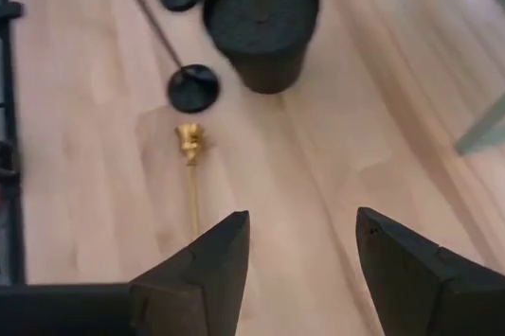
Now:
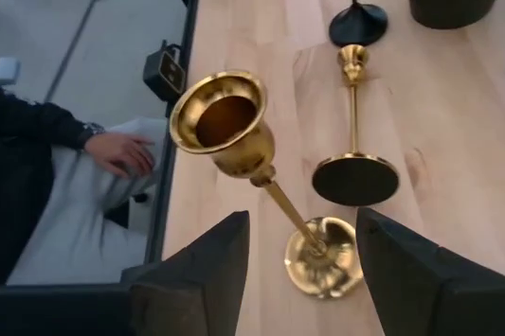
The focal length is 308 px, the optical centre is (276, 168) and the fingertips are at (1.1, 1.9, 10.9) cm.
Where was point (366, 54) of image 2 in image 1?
[200, 129]
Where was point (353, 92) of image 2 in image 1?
[193, 172]
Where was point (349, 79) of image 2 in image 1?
[187, 159]
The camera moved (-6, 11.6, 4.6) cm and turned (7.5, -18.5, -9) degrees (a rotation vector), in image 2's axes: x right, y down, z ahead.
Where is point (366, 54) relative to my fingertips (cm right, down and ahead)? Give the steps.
In image 1: (200, 129)
Lens distortion: small
Without the rotation = (200, 129) rotated by (-7.5, 18.5, 9) degrees = (305, 167)
Parallax in y = 167 - 54 = 113 px
Pixels from centre = 167 - 168 = -1 px
Depth = (focal length * move down - pixels from centre * move ahead) / parallax = (308 * 11.6 - (-1) * 4.6) / 113 = (3572.8 - (-4.6)) / 113 = 3577.4 / 113 = 31.7 cm
Right of the camera = (x - centre x) * depth / focal length = (366 - 276) * 31.7 / 308 = 9.3 cm
Down from the camera = (y - centre y) * depth / focal length = (54 - 168) * 31.7 / 308 = -11.7 cm
From the fingertips = (right, down, depth) - fingertips = (9.3, -11.7, 31.7) - (1.1, 1.9, 10.9) = (8.2, -13.6, 20.8) cm
Between the fingers? no
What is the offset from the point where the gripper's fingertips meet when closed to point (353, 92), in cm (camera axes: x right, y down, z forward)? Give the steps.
In image 1: (193, 172)
Lens distortion: small
Without the rotation = (193, 172) rotated by (-7.5, 18.5, 9) degrees = (291, 207)
Parallax in y = 207 - 92 = 115 px
Pixels from centre = 207 - 168 = 39 px
Depth = (focal length * move down - pixels from centre * move ahead) / parallax = (308 * 11.6 - 39 * 4.6) / 115 = (3572.8 - 179.4) / 115 = 3393.4 / 115 = 29.5 cm
Right of the camera = (x - centre x) * depth / focal length = (353 - 276) * 29.5 / 308 = 7.4 cm
Down from the camera = (y - centre y) * depth / focal length = (92 - 168) * 29.5 / 308 = -7.3 cm
From the fingertips = (right, down, depth) - fingertips = (7.4, -7.3, 29.5) - (1.1, 1.9, 10.9) = (6.3, -9.2, 18.6) cm
Between the fingers? no
